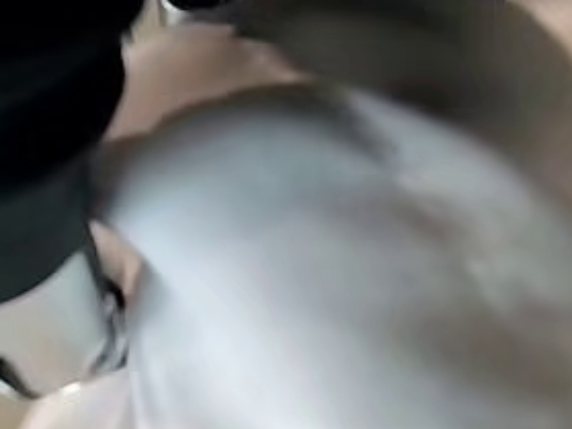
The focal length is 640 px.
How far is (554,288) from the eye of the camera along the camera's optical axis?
105 mm

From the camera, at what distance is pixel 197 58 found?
113 millimetres

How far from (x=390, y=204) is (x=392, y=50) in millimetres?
29

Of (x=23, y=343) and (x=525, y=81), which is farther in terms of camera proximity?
(x=525, y=81)

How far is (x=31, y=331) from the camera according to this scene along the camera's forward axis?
0.294 feet

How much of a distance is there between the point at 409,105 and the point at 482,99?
1.4 centimetres

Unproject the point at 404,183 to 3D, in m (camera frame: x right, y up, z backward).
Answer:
(0.018, 0.005, -0.102)

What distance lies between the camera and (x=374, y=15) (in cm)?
11.4

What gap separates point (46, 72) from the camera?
6.1 centimetres

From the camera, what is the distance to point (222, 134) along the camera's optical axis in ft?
0.327

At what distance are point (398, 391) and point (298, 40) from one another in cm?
6.0

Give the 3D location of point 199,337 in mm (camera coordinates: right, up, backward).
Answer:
(-14, -20, -103)

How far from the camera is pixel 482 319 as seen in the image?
9.9cm

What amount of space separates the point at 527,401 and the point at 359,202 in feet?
0.125

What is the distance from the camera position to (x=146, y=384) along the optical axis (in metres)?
0.108

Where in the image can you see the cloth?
(425, 395)
